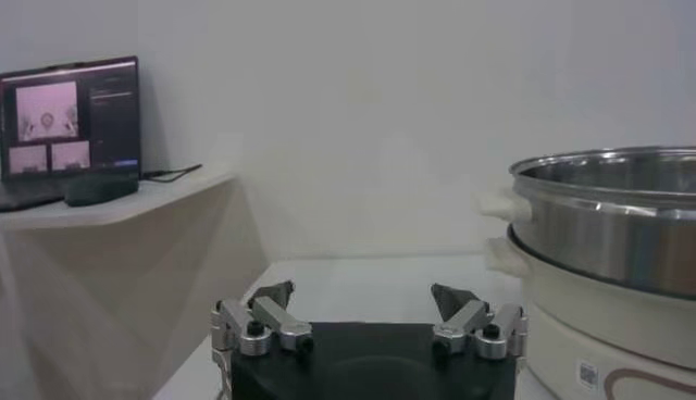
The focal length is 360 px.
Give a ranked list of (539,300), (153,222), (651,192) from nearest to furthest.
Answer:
(651,192)
(539,300)
(153,222)

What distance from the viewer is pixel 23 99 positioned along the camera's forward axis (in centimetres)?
76.2

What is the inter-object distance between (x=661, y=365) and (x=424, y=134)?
50.8 centimetres

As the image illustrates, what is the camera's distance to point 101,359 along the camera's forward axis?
91.9 cm

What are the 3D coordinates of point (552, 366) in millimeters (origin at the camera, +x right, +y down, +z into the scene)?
(193, 157, 336)

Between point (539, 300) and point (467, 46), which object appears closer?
point (539, 300)

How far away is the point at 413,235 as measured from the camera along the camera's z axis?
73.6cm

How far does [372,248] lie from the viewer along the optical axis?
75.5 centimetres

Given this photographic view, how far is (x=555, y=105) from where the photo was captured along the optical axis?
0.650 meters

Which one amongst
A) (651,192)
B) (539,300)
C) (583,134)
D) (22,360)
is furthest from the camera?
(22,360)

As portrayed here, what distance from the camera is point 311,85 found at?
2.311 ft

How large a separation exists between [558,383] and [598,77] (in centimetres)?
55.0

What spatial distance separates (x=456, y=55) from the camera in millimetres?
658

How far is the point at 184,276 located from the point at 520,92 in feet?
2.673

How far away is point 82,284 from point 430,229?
0.854 meters

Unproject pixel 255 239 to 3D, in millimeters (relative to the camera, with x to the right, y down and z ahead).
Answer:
(-209, 84, 790)

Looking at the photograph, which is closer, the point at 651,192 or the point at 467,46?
the point at 651,192

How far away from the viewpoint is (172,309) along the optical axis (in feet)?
2.808

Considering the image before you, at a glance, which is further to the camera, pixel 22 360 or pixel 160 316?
pixel 22 360

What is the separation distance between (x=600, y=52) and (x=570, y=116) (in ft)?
0.382

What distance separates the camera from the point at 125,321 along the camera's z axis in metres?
0.882

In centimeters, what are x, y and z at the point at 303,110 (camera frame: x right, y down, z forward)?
(-9.2, -18.2, 71.6)

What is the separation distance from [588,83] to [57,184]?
0.998 metres
